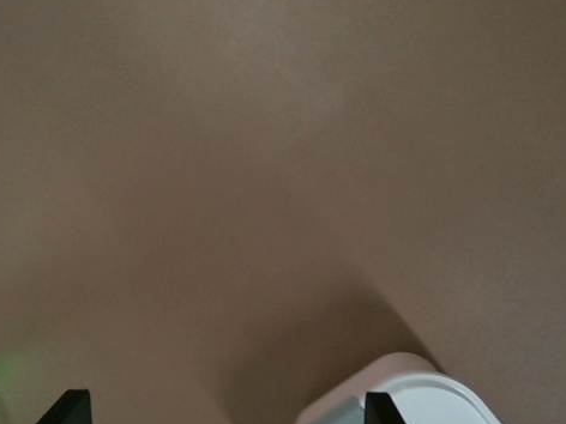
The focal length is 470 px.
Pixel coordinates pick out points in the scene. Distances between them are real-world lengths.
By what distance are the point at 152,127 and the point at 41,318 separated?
0.998 ft

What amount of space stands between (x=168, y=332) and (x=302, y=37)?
1.314 ft

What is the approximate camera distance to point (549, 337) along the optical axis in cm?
54.3

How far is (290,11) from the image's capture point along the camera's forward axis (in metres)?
0.56

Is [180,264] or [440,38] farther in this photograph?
[180,264]

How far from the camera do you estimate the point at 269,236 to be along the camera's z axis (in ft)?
1.88

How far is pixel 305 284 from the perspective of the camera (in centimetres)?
57.0

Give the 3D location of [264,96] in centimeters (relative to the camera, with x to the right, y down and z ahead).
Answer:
(-2.3, -13.7, 56.3)

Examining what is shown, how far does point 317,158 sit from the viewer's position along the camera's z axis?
56.0 centimetres

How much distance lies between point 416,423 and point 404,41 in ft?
1.33

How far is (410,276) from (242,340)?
0.728 ft

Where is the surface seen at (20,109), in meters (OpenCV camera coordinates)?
(-0.344, -0.135, 0.597)

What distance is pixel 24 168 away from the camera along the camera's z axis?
23.65 inches

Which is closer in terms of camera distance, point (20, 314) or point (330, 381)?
point (330, 381)

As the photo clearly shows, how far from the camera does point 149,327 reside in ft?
1.95

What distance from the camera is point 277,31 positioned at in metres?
0.56

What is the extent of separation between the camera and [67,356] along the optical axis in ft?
2.00

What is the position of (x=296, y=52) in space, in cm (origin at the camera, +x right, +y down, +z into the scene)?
(1.5, -18.6, 55.7)

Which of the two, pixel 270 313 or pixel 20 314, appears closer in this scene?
pixel 270 313

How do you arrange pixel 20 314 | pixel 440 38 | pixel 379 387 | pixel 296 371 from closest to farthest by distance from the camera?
pixel 379 387 → pixel 440 38 → pixel 296 371 → pixel 20 314

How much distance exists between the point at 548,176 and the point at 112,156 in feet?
1.70

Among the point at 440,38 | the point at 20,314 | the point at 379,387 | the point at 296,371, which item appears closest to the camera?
the point at 379,387

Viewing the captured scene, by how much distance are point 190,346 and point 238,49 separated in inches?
14.79
